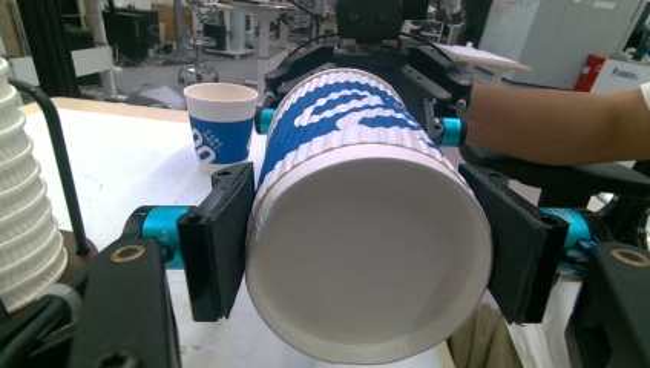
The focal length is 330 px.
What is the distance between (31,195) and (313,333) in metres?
0.195

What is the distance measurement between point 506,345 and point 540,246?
317mm

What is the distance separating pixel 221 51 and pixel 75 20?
6.889 ft

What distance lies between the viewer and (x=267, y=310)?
0.083m

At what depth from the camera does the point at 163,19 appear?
3.722m

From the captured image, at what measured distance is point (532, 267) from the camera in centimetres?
6.8

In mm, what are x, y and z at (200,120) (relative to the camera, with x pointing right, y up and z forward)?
(-130, 65, 347)

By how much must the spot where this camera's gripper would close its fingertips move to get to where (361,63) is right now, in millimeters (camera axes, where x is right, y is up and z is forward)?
(13, 83, 101)

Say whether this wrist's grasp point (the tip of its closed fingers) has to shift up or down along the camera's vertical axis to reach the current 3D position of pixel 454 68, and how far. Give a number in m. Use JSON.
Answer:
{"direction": "up", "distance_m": 0.076}

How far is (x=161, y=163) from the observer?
1.304ft

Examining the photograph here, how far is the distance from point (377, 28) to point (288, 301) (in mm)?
185

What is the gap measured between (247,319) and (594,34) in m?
5.322

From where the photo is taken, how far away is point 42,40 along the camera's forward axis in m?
1.054

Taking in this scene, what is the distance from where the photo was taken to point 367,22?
0.208 metres

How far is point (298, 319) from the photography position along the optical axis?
0.085m

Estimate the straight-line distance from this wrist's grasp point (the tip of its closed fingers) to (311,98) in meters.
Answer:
0.038

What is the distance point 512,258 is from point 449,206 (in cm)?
1.9

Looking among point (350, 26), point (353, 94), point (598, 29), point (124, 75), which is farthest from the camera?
point (598, 29)

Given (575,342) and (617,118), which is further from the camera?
(617,118)

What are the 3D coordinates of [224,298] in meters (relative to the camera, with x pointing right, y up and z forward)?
(-0.023, -0.027, 0.076)

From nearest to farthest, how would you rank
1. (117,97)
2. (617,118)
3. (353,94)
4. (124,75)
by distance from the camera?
1. (353,94)
2. (617,118)
3. (117,97)
4. (124,75)

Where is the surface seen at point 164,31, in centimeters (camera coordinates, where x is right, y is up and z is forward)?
(-182.9, 173.7, 379.1)

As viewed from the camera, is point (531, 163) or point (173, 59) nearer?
point (531, 163)

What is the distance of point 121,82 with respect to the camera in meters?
2.774

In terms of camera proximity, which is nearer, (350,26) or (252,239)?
(252,239)

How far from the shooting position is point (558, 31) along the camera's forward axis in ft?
12.984

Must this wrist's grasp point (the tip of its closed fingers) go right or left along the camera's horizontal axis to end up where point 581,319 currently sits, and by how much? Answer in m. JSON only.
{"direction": "right", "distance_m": 0.041}
